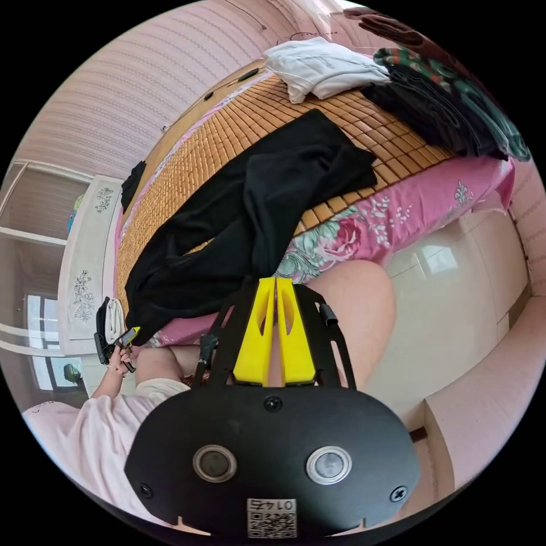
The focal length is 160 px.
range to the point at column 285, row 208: 23 centimetres
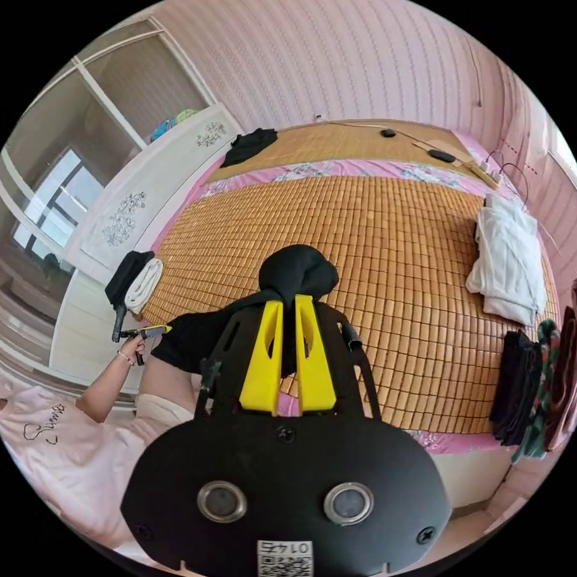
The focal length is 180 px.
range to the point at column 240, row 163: 111 centimetres
